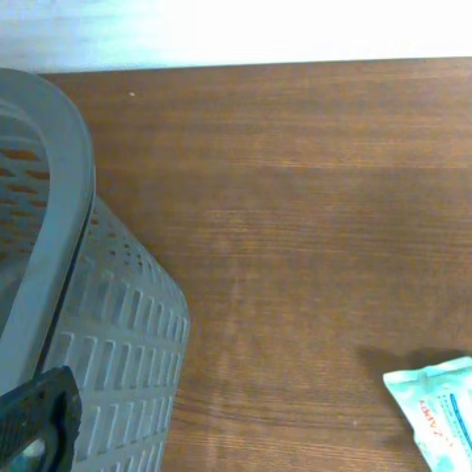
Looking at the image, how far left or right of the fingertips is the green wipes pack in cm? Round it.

12 cm right

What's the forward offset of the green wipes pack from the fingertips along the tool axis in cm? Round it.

20 cm

